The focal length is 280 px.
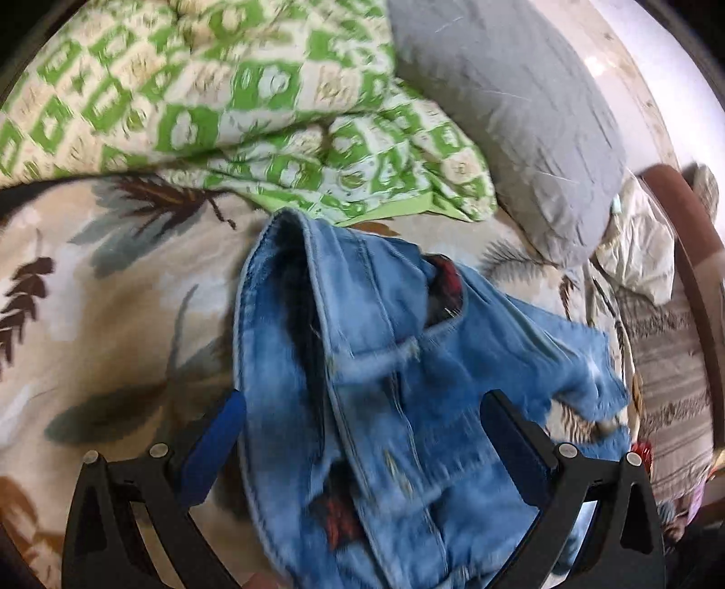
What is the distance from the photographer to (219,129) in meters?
0.128

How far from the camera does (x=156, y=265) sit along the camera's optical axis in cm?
15.4

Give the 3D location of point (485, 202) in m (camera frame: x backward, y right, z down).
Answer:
(-0.318, 0.163, -0.141)

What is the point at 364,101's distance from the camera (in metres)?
0.200

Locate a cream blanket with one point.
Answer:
(113,317)

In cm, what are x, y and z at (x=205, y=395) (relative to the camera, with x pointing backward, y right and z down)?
(-14.2, -9.2, 5.0)

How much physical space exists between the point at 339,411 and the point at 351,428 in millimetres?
11

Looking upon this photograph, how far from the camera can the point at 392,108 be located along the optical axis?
239 mm

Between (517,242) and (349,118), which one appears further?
(517,242)

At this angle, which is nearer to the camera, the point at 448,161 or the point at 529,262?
the point at 448,161

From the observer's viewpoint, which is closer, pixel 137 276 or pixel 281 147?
pixel 137 276

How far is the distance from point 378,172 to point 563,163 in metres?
0.285

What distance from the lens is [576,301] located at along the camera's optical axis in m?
0.460

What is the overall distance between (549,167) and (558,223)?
0.081 m

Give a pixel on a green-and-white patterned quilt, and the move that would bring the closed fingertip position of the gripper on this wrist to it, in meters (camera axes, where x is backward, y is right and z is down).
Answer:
[236,104], offset (0.006, -0.077, -0.163)

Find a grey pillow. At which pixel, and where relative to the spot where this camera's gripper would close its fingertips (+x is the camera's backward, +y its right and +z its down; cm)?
(512, 118), offset (-10.4, 18.1, -26.4)

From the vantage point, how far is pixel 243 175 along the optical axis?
178 millimetres

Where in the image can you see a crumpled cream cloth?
(644, 240)

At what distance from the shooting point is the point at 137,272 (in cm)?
14.6

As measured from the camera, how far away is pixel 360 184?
23.6 cm

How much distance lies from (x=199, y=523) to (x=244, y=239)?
0.194 meters
